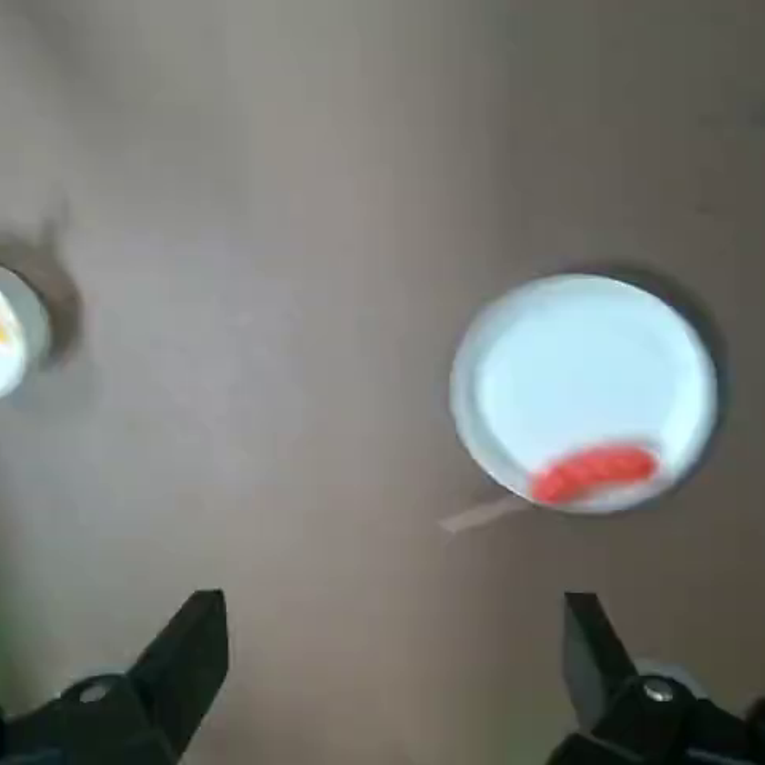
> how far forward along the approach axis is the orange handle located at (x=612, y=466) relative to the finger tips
Estimated 30.6 centimetres.
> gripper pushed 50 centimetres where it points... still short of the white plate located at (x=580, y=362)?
No.
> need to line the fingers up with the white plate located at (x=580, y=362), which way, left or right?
That's right.
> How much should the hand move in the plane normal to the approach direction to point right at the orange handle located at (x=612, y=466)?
Shift 14.3 centimetres right and 4.2 centimetres down.
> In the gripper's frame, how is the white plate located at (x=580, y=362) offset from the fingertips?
It's 11.8 centimetres right, 3.6 centimetres up and 31.3 centimetres forward in the gripper's frame.
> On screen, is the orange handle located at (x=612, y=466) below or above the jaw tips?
The orange handle located at (x=612, y=466) appears above the jaw tips in the frame.
